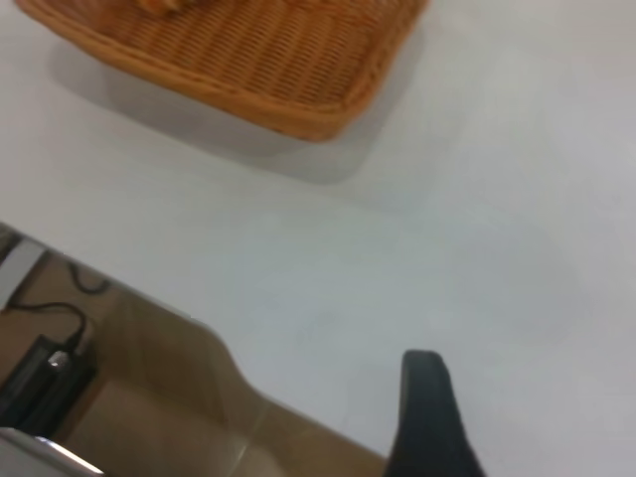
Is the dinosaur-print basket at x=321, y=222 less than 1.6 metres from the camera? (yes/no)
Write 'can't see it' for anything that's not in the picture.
can't see it
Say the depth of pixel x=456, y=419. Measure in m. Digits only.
0.099
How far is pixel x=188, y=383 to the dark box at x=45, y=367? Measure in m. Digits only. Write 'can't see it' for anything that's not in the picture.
0.267
